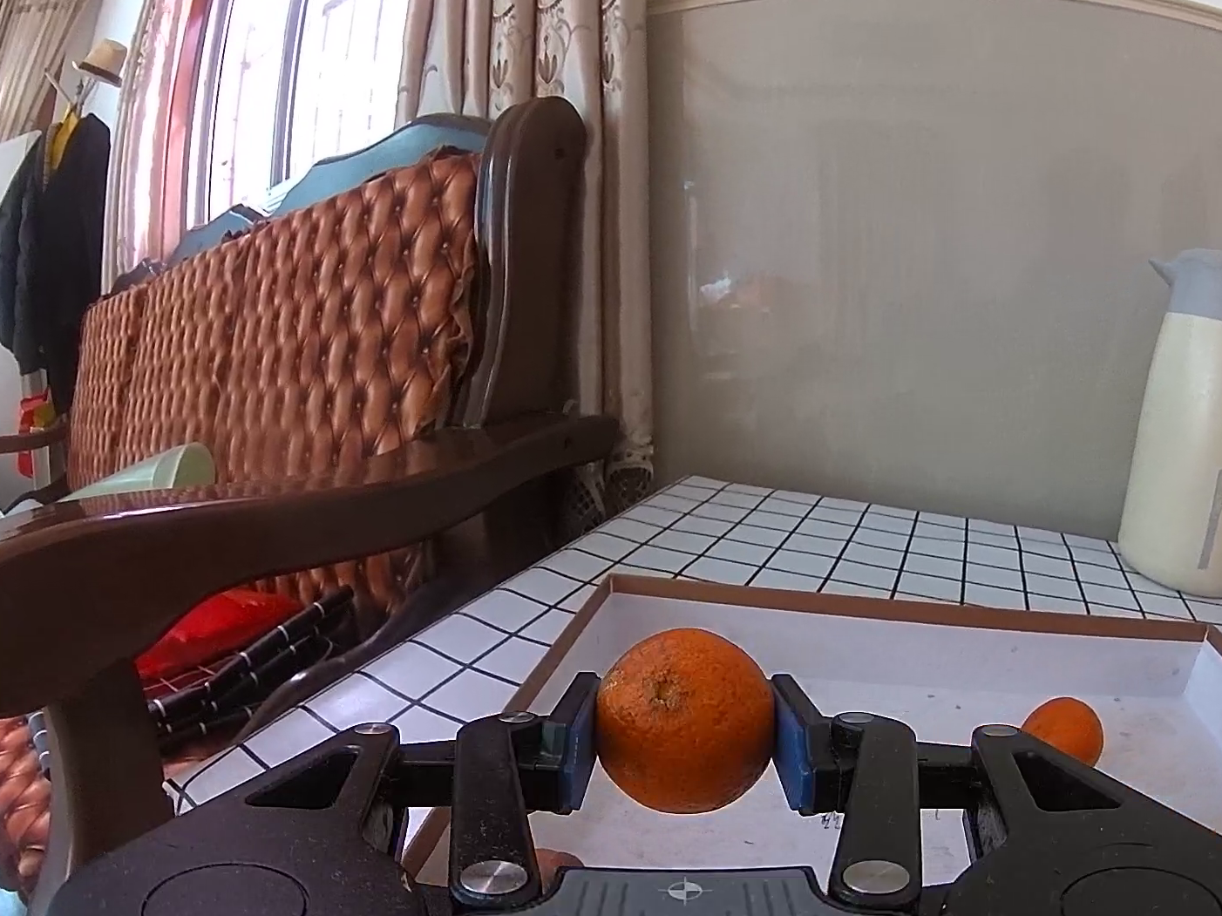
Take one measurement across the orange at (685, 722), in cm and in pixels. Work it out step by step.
Actual span: about 4.0 cm
Opposite edges: (685, 627), (685, 814)
Span in pixels = 814 - 627 = 187 px
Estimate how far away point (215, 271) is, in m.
0.750
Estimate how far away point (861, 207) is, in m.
0.560
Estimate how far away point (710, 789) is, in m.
0.122
